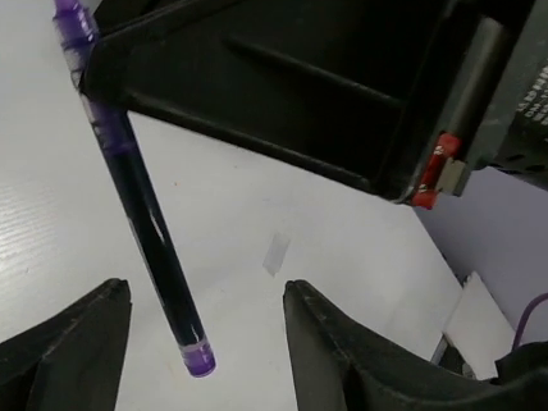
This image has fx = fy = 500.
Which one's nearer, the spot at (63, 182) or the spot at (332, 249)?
the spot at (63, 182)

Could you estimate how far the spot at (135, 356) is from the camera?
11.6 inches

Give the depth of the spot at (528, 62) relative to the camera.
5.2 inches

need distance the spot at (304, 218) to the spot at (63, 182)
9.9 inches

